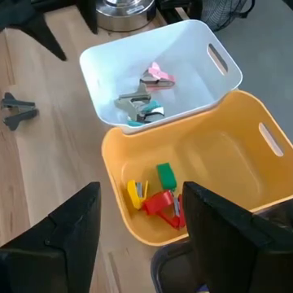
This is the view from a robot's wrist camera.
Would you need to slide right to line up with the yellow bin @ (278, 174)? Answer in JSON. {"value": true}
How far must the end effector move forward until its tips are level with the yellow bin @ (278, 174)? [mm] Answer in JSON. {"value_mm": 187}
